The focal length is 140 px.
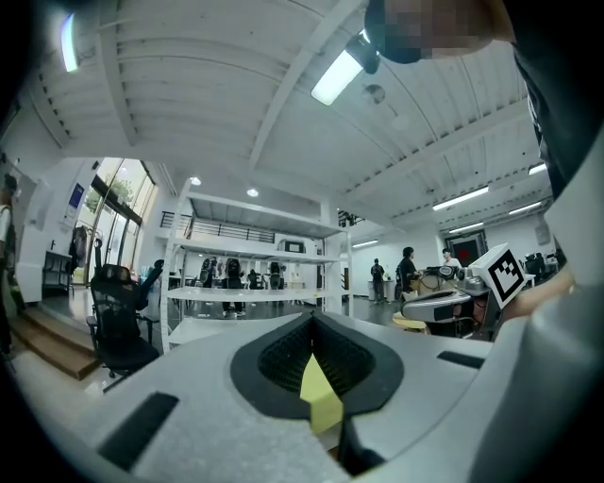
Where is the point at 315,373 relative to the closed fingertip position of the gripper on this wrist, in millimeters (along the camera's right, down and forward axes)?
(28, 527, 389)

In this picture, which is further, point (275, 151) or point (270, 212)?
point (275, 151)

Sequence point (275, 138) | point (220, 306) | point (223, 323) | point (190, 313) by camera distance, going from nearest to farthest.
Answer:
1. point (223, 323)
2. point (275, 138)
3. point (190, 313)
4. point (220, 306)

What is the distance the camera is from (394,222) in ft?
12.192

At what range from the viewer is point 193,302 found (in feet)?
10.303

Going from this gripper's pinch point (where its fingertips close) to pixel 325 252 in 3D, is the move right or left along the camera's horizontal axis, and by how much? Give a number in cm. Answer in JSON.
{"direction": "right", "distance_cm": 28.4}

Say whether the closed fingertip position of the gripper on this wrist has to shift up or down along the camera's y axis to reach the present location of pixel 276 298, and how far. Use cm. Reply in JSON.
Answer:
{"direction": "down", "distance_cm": 47.0}

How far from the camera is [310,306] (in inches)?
163.32

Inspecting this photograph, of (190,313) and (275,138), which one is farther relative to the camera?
(190,313)

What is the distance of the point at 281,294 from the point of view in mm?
1335

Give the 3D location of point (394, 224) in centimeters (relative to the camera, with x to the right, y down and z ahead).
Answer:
(249.4, -49.4, 375.0)

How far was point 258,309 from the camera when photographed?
3.409 m

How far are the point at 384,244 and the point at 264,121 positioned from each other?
531.9cm

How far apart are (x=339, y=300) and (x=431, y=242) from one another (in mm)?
3959

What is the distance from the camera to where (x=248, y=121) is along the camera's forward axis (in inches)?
50.33

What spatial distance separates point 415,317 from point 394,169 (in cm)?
247.6

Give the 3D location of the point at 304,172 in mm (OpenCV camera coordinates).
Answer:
(-52, -1162, 2229)

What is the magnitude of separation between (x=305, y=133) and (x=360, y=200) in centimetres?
202.3

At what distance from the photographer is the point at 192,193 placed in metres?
1.011

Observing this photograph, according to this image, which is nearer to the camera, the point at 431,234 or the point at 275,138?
the point at 275,138

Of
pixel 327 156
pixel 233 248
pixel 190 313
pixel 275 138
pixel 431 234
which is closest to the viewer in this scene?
pixel 233 248

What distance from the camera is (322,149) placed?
175.6cm

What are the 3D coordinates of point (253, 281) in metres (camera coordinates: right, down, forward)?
(-2.179, 1.598, 5.441)

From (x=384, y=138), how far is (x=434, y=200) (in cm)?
242.9

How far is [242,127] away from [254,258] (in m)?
1.618

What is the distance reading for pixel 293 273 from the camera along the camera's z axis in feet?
16.328

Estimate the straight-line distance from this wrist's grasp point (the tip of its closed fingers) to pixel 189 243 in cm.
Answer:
125.5
